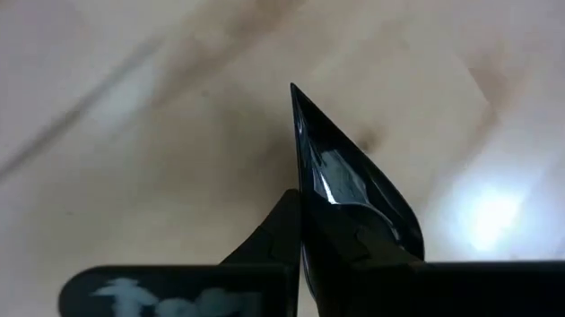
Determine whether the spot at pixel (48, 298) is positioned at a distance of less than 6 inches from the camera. Yep.
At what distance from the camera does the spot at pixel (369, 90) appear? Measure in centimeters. Estimated at 12.1 centimeters.
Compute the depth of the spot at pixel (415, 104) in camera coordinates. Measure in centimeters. It's about 12.9 centimeters away.
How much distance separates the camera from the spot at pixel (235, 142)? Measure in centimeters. Its depth is about 10.5 centimeters.
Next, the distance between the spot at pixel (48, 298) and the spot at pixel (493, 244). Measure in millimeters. approx 194 millimeters
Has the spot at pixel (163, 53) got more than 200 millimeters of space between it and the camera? Nope.
